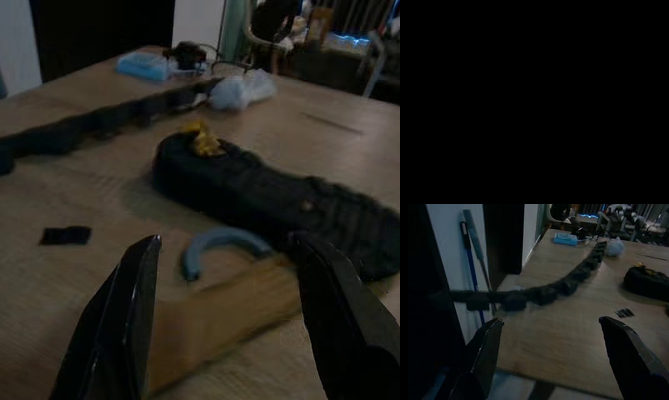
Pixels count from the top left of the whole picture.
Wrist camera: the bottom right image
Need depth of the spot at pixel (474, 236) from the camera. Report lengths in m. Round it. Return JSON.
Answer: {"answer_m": 0.68}
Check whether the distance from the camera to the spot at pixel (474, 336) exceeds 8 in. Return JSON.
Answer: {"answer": false}
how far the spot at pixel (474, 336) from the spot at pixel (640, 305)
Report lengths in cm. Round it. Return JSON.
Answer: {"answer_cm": 33}
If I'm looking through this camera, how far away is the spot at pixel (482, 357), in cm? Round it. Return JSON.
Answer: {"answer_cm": 7}
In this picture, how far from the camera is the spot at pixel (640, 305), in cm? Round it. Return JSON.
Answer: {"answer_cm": 32}
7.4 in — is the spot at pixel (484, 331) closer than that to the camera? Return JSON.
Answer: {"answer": true}
